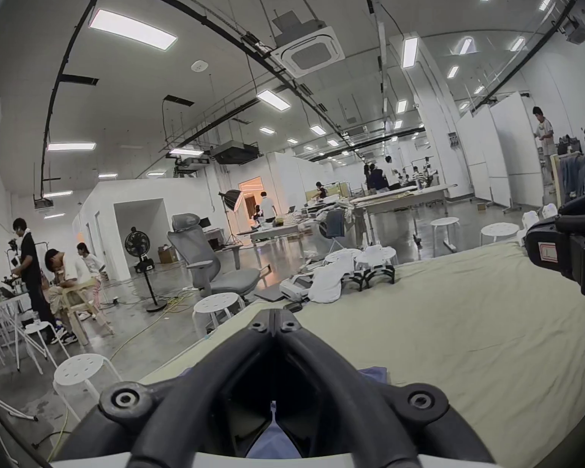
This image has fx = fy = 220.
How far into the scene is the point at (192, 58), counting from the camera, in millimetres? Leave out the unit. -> 3608
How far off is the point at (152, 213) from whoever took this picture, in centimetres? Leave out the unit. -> 636.3
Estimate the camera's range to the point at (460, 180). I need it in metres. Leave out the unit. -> 4.575
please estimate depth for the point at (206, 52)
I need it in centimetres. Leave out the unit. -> 358.1
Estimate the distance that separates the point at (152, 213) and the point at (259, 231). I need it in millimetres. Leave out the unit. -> 5520
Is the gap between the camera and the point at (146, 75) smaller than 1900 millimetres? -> No.
